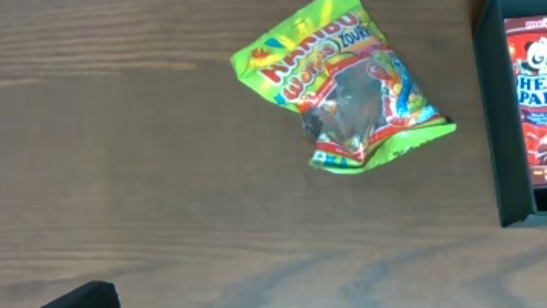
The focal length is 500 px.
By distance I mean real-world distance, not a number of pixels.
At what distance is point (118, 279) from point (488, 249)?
1.043 feet

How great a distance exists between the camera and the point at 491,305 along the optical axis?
388mm

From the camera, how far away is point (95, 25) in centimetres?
53.1

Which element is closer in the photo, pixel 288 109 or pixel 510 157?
pixel 510 157

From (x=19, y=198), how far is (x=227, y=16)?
25.9 cm

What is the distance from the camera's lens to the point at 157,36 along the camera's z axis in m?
0.513

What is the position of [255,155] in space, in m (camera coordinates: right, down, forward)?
(-0.015, 0.001, 0.461)

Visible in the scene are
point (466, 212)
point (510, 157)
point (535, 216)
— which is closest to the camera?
point (535, 216)

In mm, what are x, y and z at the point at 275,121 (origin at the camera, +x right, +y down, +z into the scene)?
(3, -30, 465)

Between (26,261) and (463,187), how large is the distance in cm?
39.3

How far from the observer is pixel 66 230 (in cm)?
48.0

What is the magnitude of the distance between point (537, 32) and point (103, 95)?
40.2 cm

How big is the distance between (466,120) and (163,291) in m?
0.305

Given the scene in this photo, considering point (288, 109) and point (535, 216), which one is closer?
point (535, 216)

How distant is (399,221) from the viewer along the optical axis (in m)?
0.419

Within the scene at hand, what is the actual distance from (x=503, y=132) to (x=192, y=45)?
30.4 centimetres

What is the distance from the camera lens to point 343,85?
41.2 cm

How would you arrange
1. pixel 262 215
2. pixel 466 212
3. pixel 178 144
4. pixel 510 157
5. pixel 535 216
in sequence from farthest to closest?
1. pixel 178 144
2. pixel 262 215
3. pixel 466 212
4. pixel 510 157
5. pixel 535 216

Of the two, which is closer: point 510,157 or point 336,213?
point 510,157

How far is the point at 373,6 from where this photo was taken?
47.4cm

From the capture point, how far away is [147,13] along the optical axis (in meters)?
0.522

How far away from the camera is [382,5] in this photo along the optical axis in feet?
1.548

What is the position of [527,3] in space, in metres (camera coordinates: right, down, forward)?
(0.207, -0.123, 0.377)
